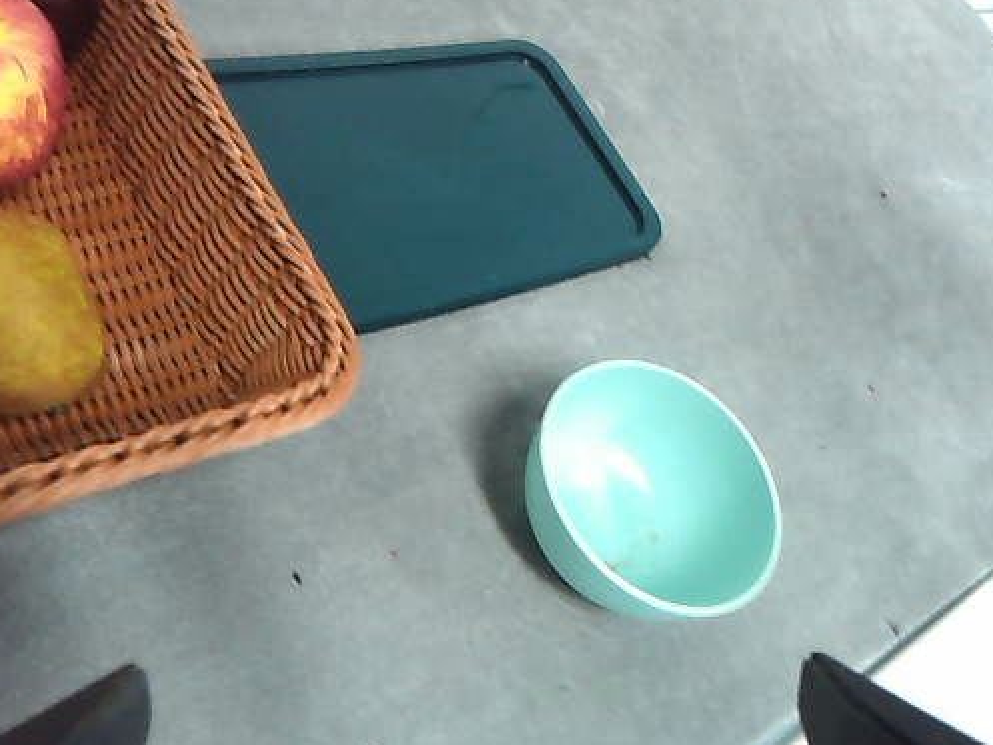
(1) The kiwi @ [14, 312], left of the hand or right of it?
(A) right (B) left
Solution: B
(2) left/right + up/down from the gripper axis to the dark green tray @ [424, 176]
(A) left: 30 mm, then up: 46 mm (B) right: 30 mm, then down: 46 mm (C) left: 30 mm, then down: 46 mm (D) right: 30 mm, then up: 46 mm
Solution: A
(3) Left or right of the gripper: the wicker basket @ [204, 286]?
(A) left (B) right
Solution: A
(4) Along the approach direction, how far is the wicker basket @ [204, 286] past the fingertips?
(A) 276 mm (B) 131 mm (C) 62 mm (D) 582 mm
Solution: A
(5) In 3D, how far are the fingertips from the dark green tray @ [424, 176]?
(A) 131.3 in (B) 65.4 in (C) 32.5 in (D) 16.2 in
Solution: D
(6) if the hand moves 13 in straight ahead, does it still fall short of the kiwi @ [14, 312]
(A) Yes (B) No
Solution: B
